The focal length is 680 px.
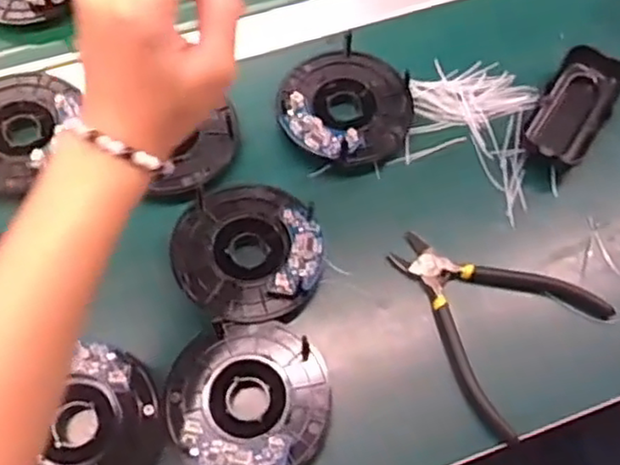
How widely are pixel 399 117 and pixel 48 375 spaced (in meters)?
0.32

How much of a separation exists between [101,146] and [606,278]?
0.37 m

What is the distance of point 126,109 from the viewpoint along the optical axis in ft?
0.95

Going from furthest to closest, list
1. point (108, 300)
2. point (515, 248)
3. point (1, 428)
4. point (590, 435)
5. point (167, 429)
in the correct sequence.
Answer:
point (590, 435), point (108, 300), point (515, 248), point (167, 429), point (1, 428)

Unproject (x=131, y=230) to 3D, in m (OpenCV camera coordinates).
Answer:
(-0.145, -0.002, 0.553)

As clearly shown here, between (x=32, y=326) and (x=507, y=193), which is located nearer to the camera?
(x=32, y=326)

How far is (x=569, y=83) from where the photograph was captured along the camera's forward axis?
546 mm

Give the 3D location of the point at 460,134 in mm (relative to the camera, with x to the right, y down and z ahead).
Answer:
(117, -77, 526)

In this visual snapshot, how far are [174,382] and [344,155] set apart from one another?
0.641ft

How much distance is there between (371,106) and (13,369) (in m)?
0.33

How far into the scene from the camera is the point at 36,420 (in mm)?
299

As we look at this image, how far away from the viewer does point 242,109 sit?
0.54m

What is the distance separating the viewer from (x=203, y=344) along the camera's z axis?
445 mm

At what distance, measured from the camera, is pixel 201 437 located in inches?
16.13

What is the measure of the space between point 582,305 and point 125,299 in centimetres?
35.4

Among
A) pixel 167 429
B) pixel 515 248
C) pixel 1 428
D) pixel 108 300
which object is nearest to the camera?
pixel 1 428

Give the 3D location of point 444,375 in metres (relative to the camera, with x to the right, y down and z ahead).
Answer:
(0.091, 0.096, 0.452)

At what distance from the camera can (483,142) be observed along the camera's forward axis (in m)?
0.52

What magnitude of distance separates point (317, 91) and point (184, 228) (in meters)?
0.15

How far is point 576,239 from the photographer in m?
0.49

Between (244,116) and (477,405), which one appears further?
(244,116)

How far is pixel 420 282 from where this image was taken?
472 millimetres

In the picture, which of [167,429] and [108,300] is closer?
[167,429]
